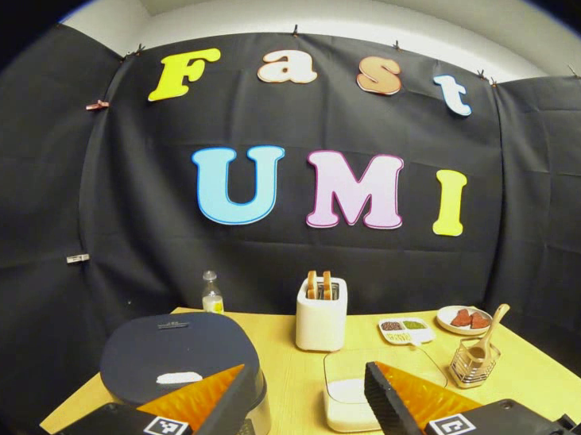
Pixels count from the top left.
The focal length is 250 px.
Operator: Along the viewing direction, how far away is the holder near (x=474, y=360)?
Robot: Depth: 35.5cm.
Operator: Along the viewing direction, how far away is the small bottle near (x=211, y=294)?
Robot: Depth: 69.9cm.
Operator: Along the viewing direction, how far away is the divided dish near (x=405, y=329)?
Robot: Depth: 67.2cm.
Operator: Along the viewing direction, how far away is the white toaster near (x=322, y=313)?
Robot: Depth: 56.0cm.
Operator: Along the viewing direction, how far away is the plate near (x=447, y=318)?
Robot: Depth: 71.5cm.
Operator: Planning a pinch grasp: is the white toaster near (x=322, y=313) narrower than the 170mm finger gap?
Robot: Yes.
